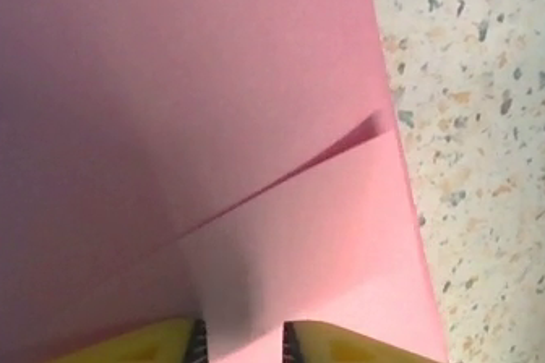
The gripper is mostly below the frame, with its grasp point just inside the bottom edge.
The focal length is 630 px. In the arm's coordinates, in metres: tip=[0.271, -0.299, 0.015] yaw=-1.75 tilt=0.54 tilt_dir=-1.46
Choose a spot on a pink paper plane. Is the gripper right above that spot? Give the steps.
Pink paper plane: pixel (42, 55)
Where the gripper would land: (227, 332)
Gap right in the image ≈ -0.024 m
Gap up in the image ≈ 0.047 m
Image right, in the arm's axes = (cos(yaw), sin(yaw)) = (cos(-1.75), sin(-1.75)) = (-0.178, -0.984)
Image up, in the arm's axes = (-sin(yaw), cos(yaw)) = (0.984, -0.178)
Move = gap right × image right + gap up × image up = -0.024 × (-0.178, -0.984) + 0.047 × (0.984, -0.178) = (0.051, 0.015) m
Goal = tip + move = (0.271, -0.299) + (0.051, 0.015) = (0.322, -0.284) m
Length of the move = √(0.051² + 0.015²) = 0.053 m
Lined up (within 0.02 m)? 0.053 ≥ 0.02, so no
